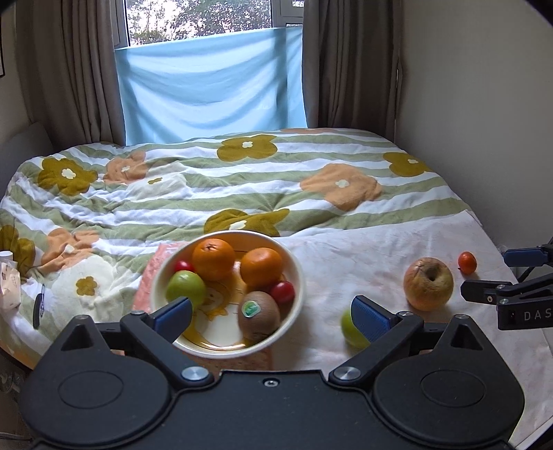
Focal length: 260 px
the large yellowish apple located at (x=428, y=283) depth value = 28 cm
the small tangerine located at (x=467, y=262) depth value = 33 cm
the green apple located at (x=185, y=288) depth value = 30 cm
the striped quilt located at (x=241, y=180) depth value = 92 cm
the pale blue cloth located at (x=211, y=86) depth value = 128 cm
